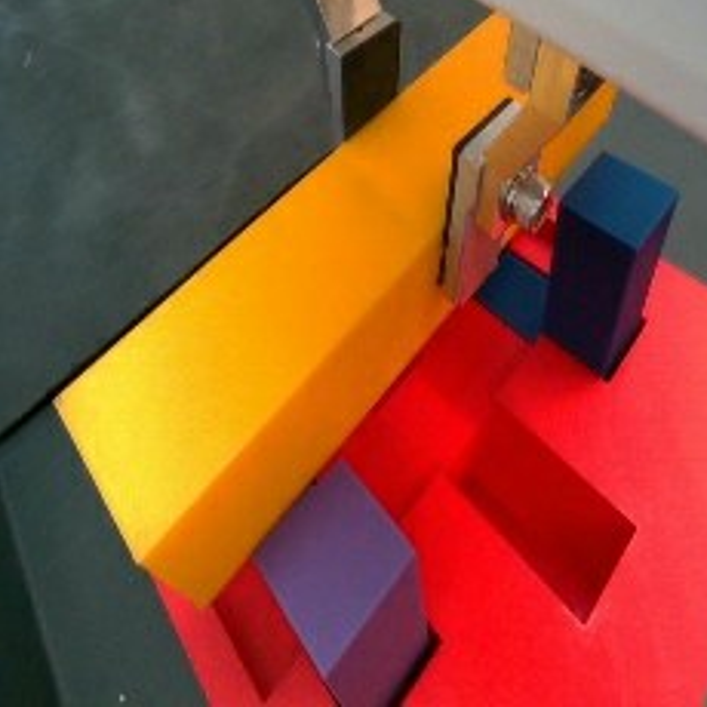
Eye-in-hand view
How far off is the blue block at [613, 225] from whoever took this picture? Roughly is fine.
About 16 cm
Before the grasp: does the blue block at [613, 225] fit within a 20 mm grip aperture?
Nope
